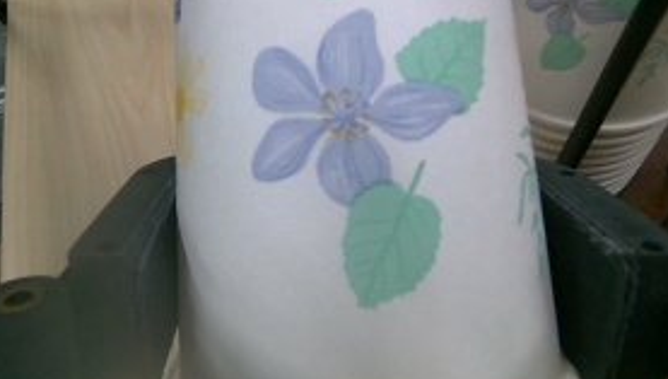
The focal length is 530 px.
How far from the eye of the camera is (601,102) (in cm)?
14.1

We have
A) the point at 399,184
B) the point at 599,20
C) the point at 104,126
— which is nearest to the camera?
the point at 399,184

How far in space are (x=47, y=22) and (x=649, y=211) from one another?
0.332m

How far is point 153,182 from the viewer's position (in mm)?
78

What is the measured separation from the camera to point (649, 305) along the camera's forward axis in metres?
0.063

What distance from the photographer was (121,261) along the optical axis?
5.9 centimetres

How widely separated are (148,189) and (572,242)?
0.195 ft

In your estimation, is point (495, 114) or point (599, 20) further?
point (599, 20)

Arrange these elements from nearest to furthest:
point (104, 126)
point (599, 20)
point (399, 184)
point (399, 184)
point (599, 20)
point (104, 126)

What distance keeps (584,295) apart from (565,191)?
15 millimetres

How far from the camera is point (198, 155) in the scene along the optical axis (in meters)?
0.063

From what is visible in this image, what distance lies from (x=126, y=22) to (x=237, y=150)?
28.4 centimetres

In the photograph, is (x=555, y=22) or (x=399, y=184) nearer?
(x=399, y=184)

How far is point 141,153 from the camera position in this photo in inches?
9.53

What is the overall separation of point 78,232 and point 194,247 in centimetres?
18.1

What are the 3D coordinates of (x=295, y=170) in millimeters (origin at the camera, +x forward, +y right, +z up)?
(57, -4, 2)

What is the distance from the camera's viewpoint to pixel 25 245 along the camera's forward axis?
216 millimetres

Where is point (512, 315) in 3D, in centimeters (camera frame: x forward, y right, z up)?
(6.1, 2.0, -1.4)

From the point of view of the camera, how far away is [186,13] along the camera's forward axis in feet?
0.217

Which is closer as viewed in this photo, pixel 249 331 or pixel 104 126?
pixel 249 331

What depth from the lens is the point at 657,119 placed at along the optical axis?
0.167 meters

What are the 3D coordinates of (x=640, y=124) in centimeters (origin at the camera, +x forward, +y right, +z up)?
(16.6, 9.5, 2.0)

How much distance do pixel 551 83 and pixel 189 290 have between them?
13.5 cm
